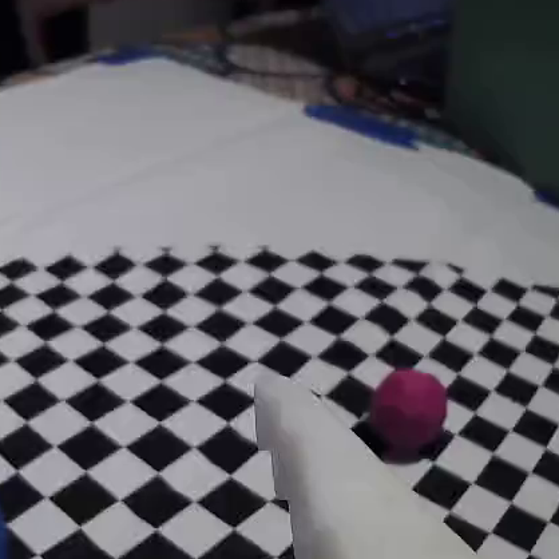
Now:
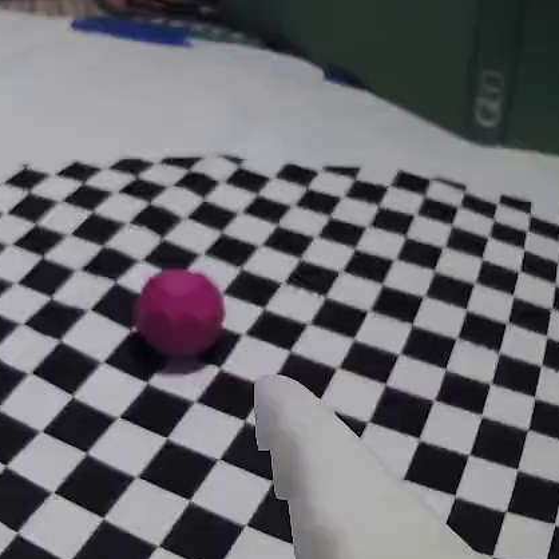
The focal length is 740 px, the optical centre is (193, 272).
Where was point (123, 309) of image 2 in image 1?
[355, 399]
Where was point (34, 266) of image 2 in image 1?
[272, 347]
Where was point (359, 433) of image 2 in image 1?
[540, 532]
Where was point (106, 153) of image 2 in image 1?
[340, 247]
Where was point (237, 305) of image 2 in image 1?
[454, 407]
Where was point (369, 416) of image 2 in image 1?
[550, 516]
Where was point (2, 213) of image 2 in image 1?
[241, 290]
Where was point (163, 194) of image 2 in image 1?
[394, 294]
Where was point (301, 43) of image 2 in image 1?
[517, 159]
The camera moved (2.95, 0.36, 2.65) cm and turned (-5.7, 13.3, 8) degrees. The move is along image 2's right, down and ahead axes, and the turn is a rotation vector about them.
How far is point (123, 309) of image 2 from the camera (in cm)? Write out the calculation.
Match in image 1: (355, 399)
Lens distortion: too large to triangulate
Depth ≈ 30.1 cm
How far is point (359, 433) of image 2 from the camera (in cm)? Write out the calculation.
Match in image 1: (540, 532)
Lens distortion: too large to triangulate
Depth ≈ 25.0 cm
